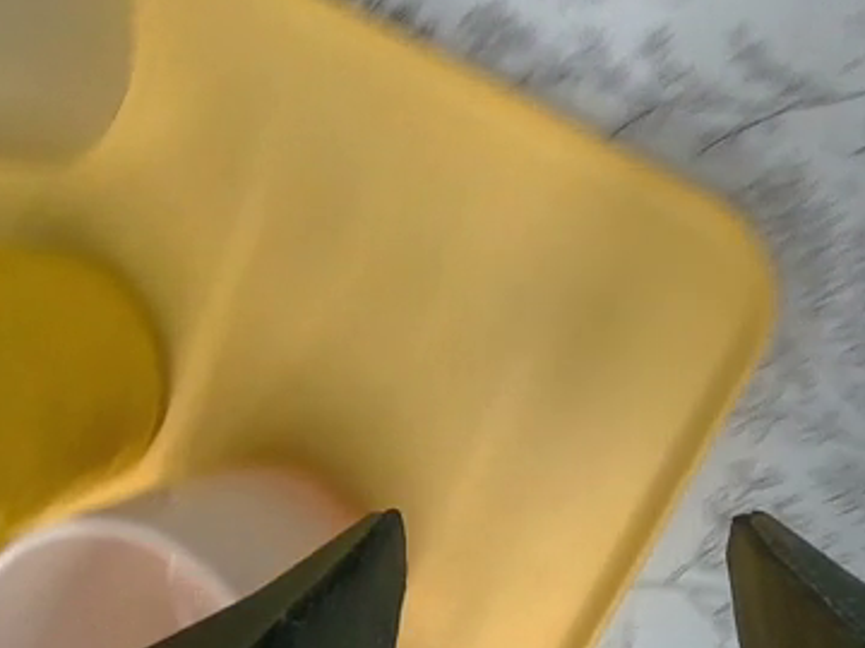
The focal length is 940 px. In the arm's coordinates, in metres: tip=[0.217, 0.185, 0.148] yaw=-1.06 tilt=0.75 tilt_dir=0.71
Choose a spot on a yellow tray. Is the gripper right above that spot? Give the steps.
Yellow tray: at (421, 291)
Going straight down, the gripper lands at: (656, 407)
Gap right in the picture ~ -0.073 m
Gap up in the picture ~ 0.035 m
Picture right, in the arm's axes = (cos(yaw), sin(yaw)) = (cos(-1.06), sin(-1.06)) = (0.489, -0.872)
Picture up, in the arm's axes = (-sin(yaw), cos(yaw)) = (0.872, 0.489)
Move = gap right * picture right + gap up * picture up = -0.073 * (0.489, -0.872) + 0.035 * (0.872, 0.489) = (-0.005, 0.081) m
New position = tip + move = (0.217, 0.185) + (-0.005, 0.081) = (0.212, 0.266) m
Length of the move = sqrt((-0.005)**2 + 0.081**2) = 0.081 m
Lined up (within 0.02 m)? 0.081 >= 0.02, so no
